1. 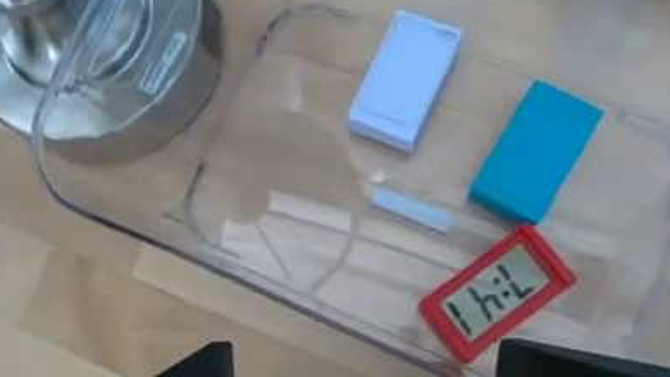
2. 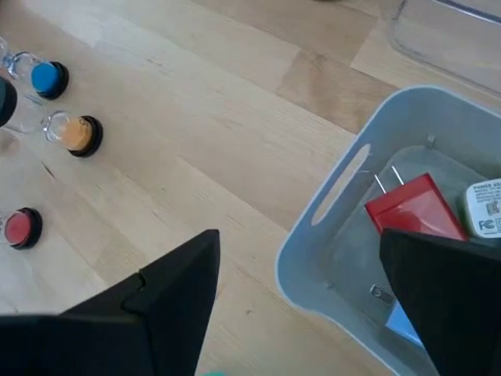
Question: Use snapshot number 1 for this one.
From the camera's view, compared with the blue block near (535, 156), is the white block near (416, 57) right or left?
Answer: Left

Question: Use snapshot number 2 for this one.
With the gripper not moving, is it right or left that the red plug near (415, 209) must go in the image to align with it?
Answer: Left

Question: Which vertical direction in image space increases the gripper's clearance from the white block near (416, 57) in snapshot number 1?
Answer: Down

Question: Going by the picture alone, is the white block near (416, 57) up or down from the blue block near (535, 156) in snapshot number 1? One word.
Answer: Up

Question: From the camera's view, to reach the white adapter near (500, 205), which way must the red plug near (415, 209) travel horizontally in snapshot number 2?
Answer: Right

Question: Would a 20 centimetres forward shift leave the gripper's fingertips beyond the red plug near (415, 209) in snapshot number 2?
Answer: Yes

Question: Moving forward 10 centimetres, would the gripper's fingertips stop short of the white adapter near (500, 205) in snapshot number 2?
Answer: No

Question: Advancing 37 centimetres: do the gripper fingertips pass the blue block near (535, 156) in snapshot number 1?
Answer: Yes

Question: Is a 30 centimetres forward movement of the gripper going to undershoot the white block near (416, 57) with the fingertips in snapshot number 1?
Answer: No

